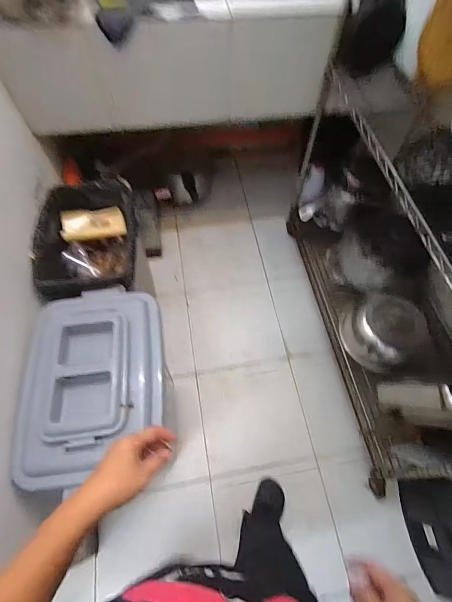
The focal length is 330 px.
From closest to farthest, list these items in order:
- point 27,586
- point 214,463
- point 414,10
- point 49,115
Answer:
point 27,586 → point 414,10 → point 49,115 → point 214,463

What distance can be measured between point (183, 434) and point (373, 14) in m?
1.457

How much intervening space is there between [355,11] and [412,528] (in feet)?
5.330

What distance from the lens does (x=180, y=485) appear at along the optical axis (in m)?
1.144

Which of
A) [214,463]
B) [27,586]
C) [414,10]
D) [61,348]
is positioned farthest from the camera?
[214,463]

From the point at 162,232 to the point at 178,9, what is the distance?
0.906m

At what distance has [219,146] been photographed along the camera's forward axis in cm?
190.5

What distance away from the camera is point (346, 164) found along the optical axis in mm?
1316

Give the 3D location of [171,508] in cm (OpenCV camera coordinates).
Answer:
(-18.7, 72.3, 111.3)

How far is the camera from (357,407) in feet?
3.814

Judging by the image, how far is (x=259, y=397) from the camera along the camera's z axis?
132.0 cm

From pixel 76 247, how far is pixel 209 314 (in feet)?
2.093

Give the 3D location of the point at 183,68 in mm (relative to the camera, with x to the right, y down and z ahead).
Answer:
(-126, -698, 1012)

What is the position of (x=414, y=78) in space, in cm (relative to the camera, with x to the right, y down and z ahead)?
(58.5, -68.5, 101.0)

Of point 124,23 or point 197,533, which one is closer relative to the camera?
point 124,23

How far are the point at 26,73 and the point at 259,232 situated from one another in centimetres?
112.0

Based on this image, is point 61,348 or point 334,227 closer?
point 61,348

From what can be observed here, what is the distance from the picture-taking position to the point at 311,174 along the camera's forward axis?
4.868 ft

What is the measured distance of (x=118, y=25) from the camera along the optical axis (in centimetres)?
92.2

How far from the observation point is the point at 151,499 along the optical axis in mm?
1125

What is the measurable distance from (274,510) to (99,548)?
58.9 centimetres

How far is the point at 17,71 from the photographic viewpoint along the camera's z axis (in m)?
0.954
